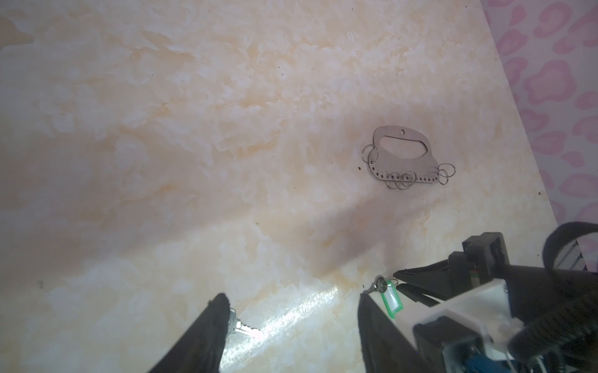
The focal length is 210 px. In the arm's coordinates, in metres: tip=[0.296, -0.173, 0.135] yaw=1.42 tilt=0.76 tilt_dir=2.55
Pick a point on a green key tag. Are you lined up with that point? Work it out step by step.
Green key tag: at (391, 299)
Going straight down, the gripper lands at: (239, 266)
Error right in the picture ≈ 0.198 m
Error up in the picture ≈ -0.050 m
Picture right, in the arm's axes = (cos(yaw), sin(yaw)) = (cos(1.42), sin(1.42)) = (0.150, 0.989)
Picture up, in the arm's axes = (-sin(yaw), cos(yaw)) = (-0.989, 0.150)
Move = error right × picture right + error up × picture up = 0.198 × (0.150, 0.989) + (-0.050) × (-0.989, 0.150) = (0.079, 0.188) m
Goal = tip + move = (0.296, -0.173) + (0.079, 0.188) = (0.375, 0.015) m
Length of the move = √(0.079² + 0.188²) = 0.204 m
Lined up (within 0.02 m)? 0.204 ≥ 0.02, so no
